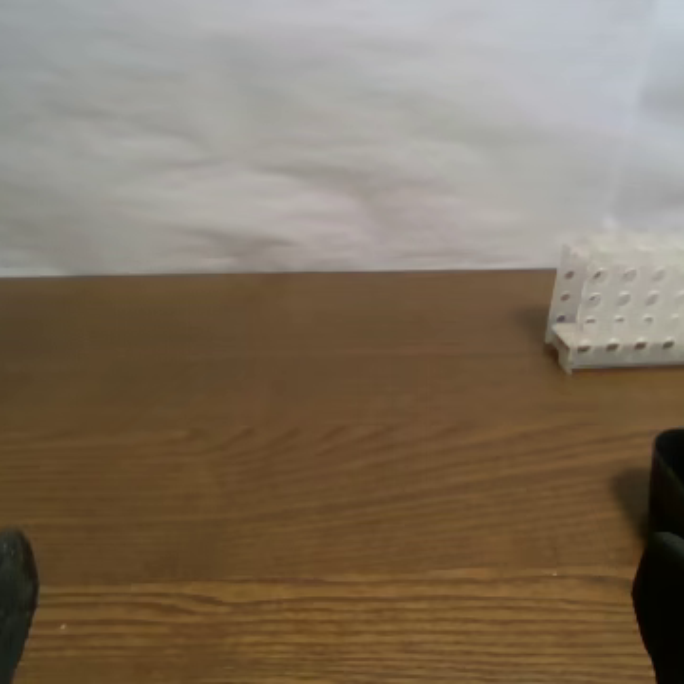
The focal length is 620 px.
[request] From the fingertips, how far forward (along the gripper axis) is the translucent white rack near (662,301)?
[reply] Approx. 0.351 metres.
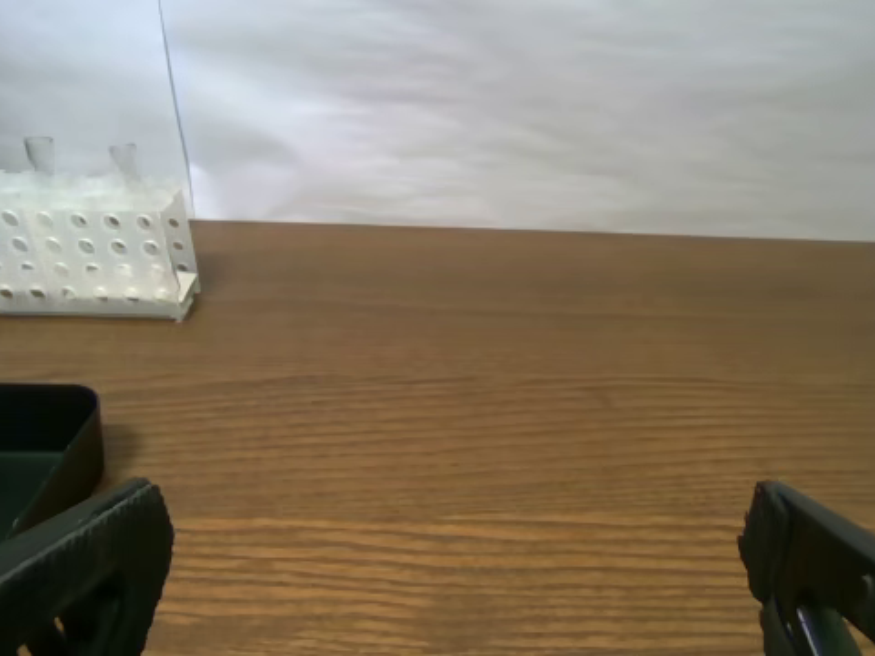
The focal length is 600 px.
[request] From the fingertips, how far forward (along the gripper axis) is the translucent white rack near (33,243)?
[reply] Approx. 0.290 metres.
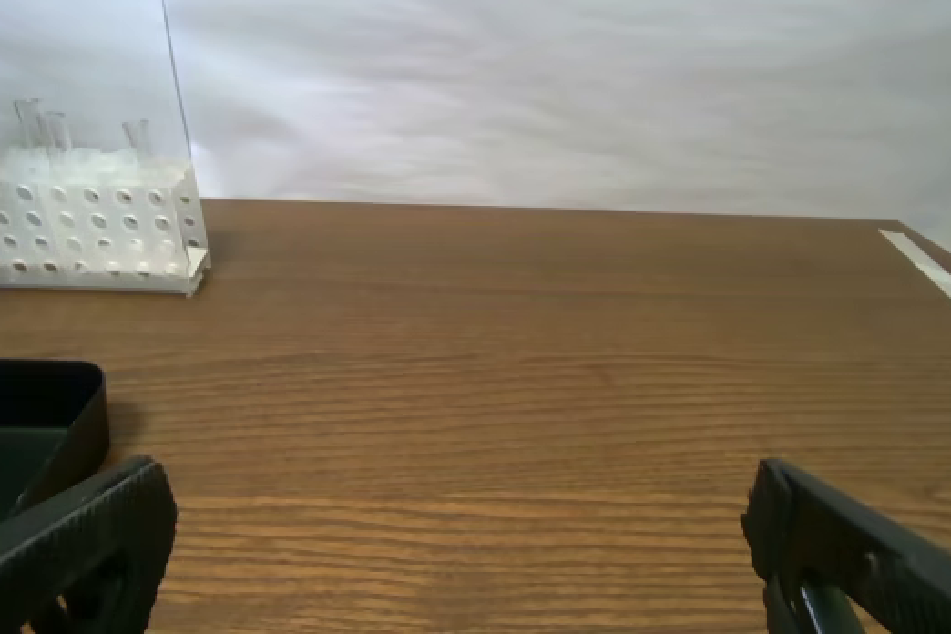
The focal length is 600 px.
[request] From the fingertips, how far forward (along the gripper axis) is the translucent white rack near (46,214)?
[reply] Approx. 0.290 metres.
